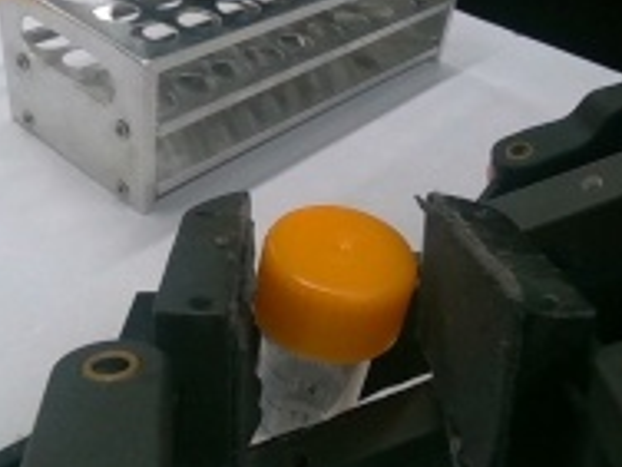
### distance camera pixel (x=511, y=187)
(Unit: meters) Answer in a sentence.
Pixel (x=511, y=187) is at a depth of 0.136 m.

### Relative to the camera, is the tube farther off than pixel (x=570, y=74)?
Nope.

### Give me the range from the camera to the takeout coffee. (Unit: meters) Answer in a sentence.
This image doesn't seem to have a takeout coffee in it.

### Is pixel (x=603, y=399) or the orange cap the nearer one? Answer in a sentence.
Of pixel (x=603, y=399) and the orange cap, nearest the camera position is pixel (x=603, y=399).

